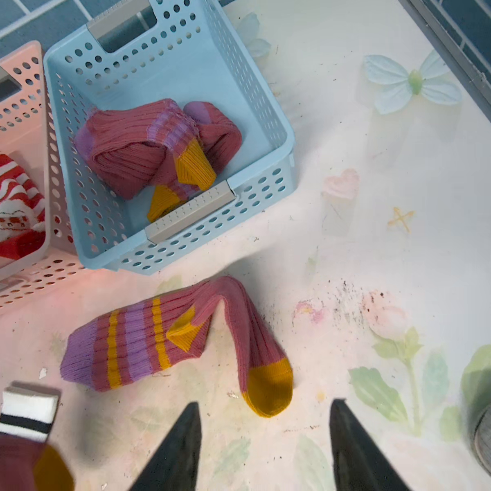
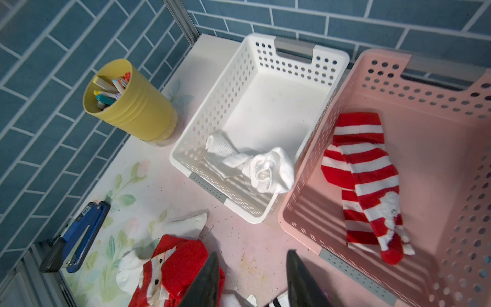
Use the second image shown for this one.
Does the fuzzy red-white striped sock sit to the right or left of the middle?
Right
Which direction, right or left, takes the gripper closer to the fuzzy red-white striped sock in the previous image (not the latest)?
Left
